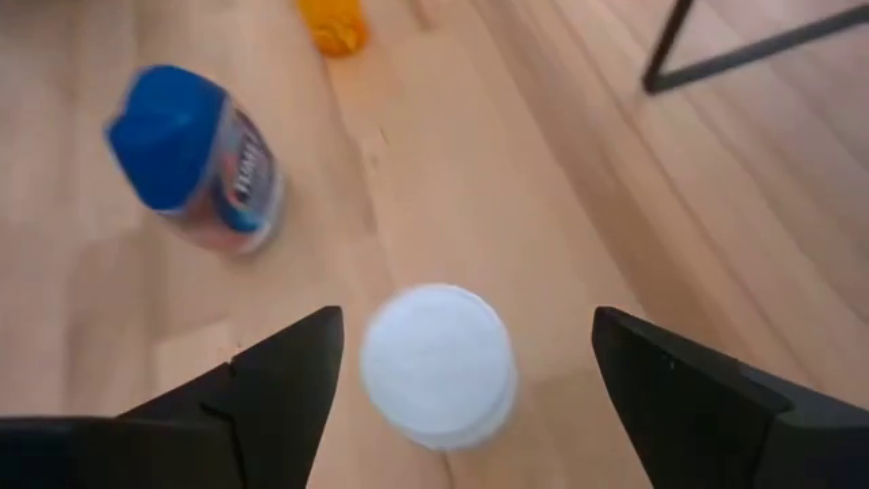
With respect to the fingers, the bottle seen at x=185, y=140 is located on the left.
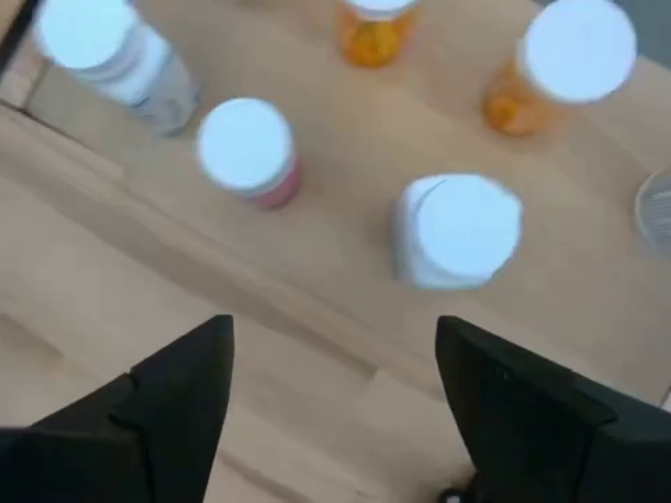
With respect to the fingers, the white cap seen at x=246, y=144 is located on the left.
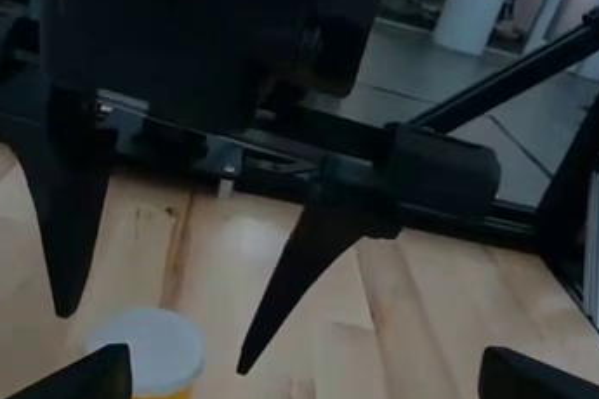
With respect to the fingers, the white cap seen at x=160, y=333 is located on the left.
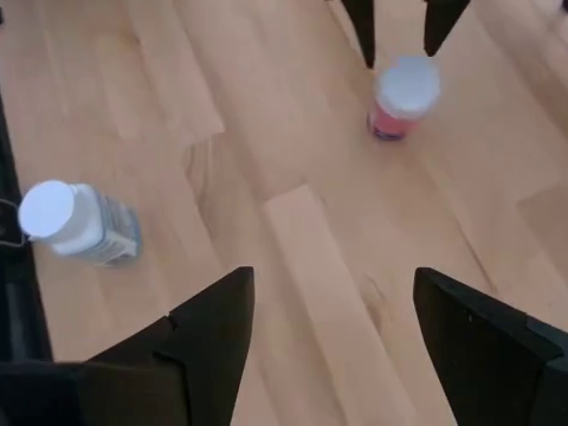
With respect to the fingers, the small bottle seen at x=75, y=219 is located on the left.
